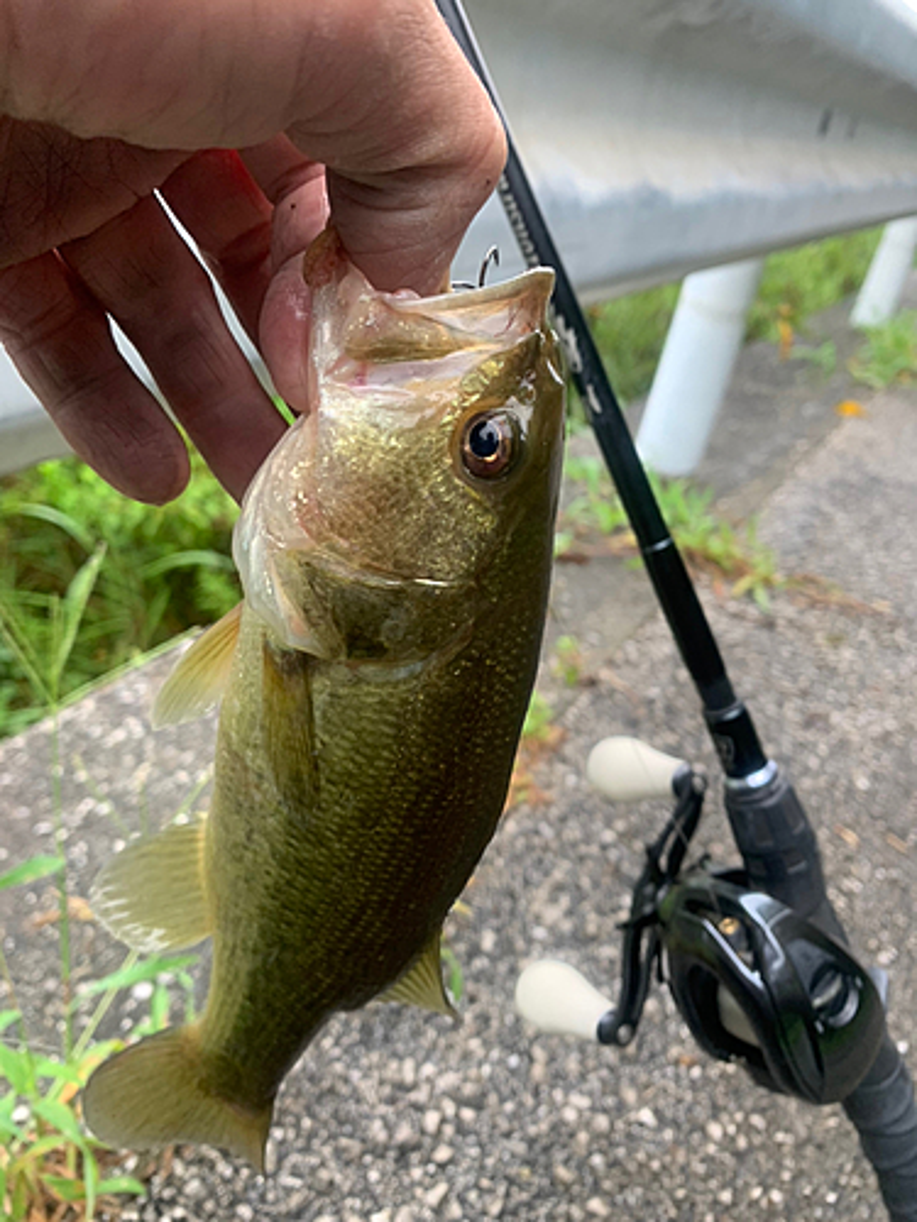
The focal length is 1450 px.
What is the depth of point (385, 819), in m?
0.338
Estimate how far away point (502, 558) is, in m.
0.337
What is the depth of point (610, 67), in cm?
51.5
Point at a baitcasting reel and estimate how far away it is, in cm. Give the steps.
Pixel: (717, 959)
Edges: (590, 778), (859, 1081)
Size in pixels = √((859 - 590)² + (1081 - 778)²) = 405 px
True size ≈ 11.1 cm
Depth = focal length · true size / size in pixels = 1450 · 11.1 / 405 = 39.7 cm
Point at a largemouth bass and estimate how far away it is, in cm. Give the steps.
Pixel: (348, 695)
Edges: (209, 1142), (480, 292)
Size in pixels = √((480 - 209)² + (1142 - 292)²) = 892 px
True size ≈ 20.7 cm
Depth = focal length · true size / size in pixels = 1450 · 20.7 / 892 = 33.6 cm
